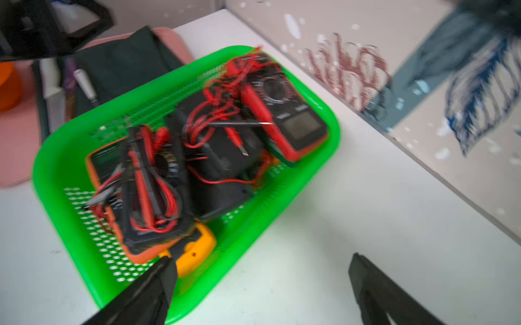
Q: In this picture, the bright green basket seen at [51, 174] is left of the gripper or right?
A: Left
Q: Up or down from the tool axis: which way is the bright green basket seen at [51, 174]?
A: Down
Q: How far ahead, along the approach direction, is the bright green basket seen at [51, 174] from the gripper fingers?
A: 118 mm
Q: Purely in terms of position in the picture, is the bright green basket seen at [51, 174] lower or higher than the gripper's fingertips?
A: Higher
